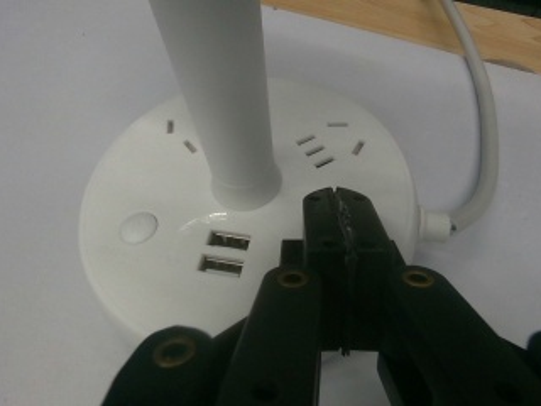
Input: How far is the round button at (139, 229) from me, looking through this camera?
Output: The depth is 12.2 centimeters.
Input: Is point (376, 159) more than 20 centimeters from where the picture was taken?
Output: No.
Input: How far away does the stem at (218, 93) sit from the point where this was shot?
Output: It's about 8.7 centimeters away.
